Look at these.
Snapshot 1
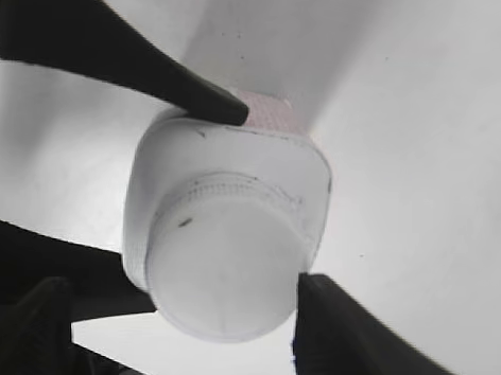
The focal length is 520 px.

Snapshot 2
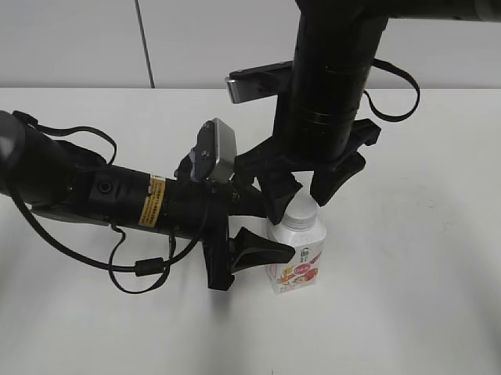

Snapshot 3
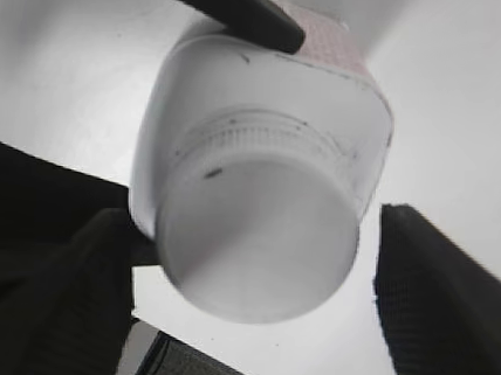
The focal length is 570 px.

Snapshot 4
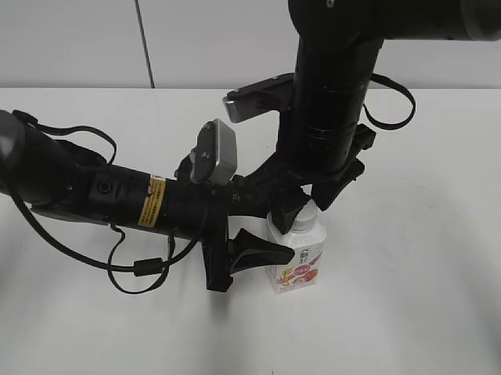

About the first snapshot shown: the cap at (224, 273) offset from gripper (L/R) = right by 0.9 cm
